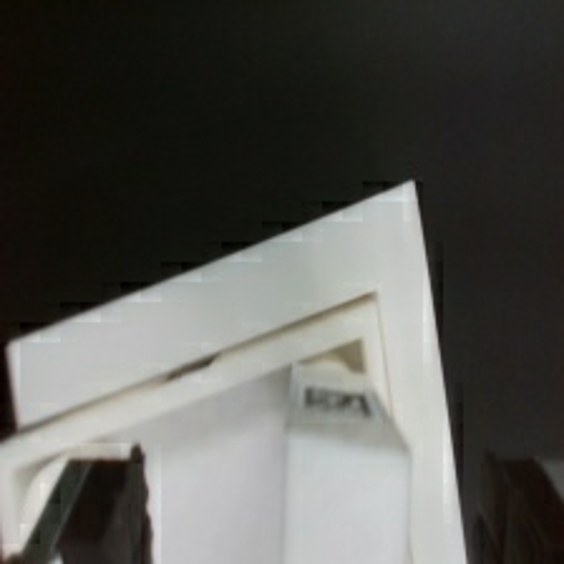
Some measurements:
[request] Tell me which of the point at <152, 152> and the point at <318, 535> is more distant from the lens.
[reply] Comparing how far the point at <152, 152> and the point at <318, 535> are from the camera, the farther is the point at <152, 152>.
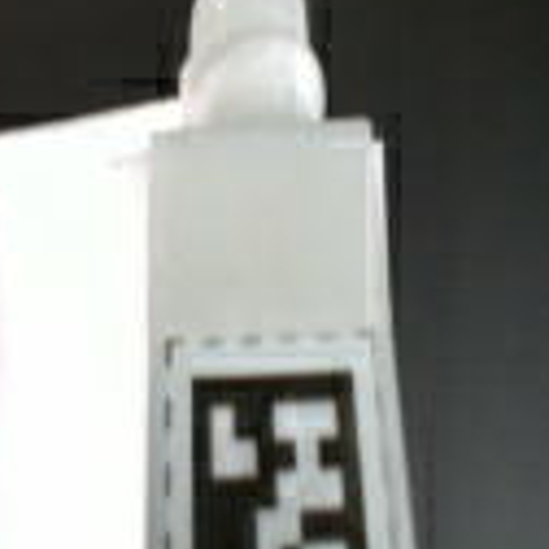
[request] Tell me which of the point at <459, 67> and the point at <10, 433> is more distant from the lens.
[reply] Comparing how far the point at <459, 67> and the point at <10, 433> are from the camera, the farther is the point at <459, 67>.
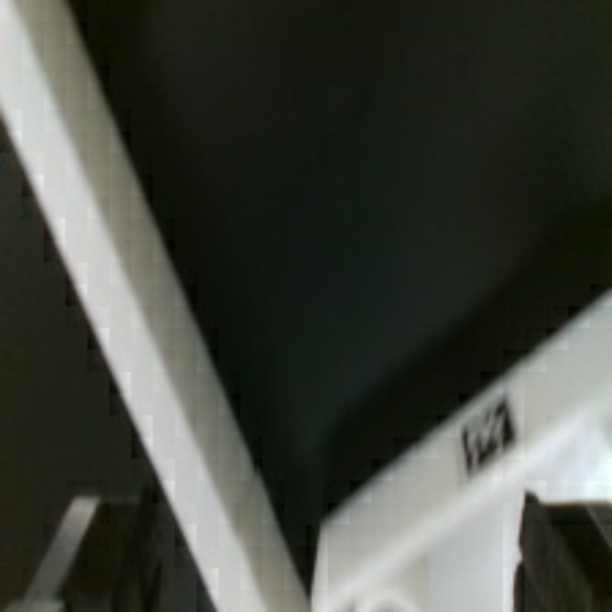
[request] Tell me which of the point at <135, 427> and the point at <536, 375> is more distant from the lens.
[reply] Comparing how far the point at <135, 427> and the point at <536, 375> are from the camera, the farther is the point at <135, 427>.
